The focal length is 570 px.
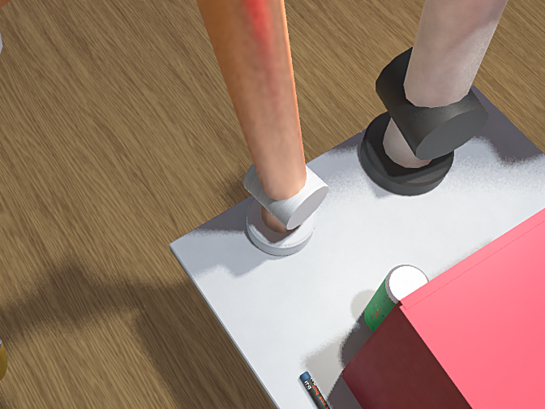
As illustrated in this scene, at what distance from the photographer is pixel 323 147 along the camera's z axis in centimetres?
184.8

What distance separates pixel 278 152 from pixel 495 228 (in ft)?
1.445

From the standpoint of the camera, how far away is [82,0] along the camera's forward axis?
208.5cm

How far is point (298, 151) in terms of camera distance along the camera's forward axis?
579mm

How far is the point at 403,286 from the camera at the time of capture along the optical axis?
2.114ft

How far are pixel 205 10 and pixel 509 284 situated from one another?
0.326 meters

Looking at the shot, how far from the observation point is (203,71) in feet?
6.444

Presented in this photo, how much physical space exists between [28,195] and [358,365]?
54.26 inches

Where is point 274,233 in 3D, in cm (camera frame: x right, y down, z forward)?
(0.3, 3.9, 77.5)

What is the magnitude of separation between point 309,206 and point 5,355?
379mm

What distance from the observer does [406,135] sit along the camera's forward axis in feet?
2.430

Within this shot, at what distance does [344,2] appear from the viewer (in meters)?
2.149

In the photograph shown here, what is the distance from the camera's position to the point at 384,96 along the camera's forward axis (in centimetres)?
75.9

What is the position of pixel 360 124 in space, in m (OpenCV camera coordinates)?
(0.295, -0.268, 1.896)

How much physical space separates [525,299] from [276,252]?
14.96 inches

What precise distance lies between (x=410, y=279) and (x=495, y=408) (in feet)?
0.768

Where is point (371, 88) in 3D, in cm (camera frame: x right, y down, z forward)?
(34.3, -40.2, 196.7)

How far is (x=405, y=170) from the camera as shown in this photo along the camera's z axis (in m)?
0.831
